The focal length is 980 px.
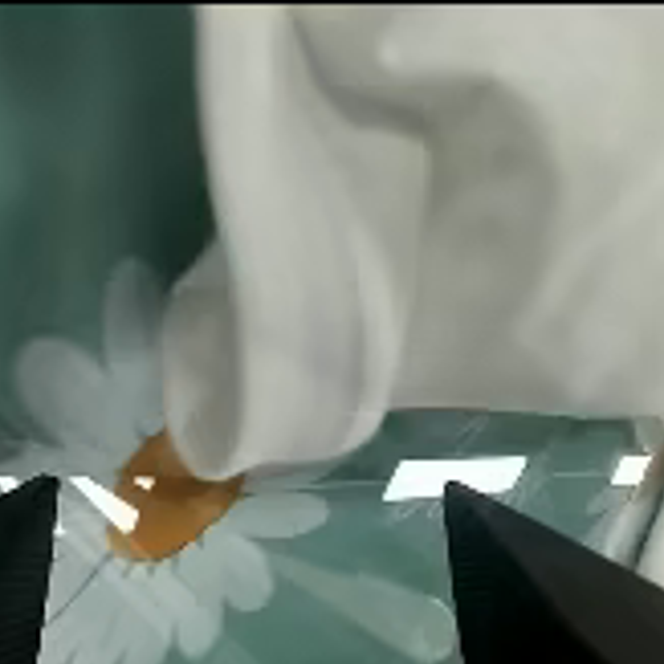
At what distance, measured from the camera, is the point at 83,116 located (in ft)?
0.493

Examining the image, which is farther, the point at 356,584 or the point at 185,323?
the point at 356,584

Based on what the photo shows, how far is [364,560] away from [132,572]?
9.7 centimetres

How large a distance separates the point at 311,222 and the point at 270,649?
0.429 feet

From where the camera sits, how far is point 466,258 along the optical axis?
254 millimetres

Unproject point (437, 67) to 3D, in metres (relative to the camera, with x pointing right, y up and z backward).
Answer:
(0.022, 0.056, -0.210)

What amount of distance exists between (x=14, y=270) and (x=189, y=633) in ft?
0.388

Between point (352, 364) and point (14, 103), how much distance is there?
0.382 feet

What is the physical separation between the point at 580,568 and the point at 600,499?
1.158 ft

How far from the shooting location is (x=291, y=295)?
0.208 meters

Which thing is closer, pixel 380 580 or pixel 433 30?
pixel 433 30

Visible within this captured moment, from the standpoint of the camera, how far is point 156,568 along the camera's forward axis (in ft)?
0.704

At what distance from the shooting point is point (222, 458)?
0.700 feet

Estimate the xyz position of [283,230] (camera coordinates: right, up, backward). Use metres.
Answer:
(-0.010, 0.020, -0.197)

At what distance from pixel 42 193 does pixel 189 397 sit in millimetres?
60

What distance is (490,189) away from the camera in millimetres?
247

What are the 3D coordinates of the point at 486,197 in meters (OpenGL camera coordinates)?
(0.038, 0.033, -0.248)

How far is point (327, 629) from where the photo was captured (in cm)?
29.0

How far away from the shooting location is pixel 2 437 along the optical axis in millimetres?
165

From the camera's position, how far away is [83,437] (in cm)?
18.0

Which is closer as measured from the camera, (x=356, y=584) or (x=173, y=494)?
(x=173, y=494)
